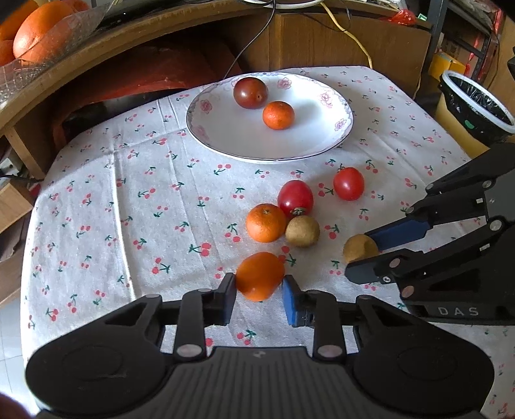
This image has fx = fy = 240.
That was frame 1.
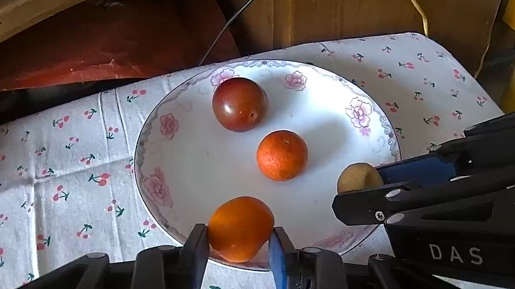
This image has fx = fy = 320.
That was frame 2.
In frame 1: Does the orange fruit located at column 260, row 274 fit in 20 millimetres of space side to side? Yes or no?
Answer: No
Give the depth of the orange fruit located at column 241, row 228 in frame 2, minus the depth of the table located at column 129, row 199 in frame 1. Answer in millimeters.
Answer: -71 millimetres
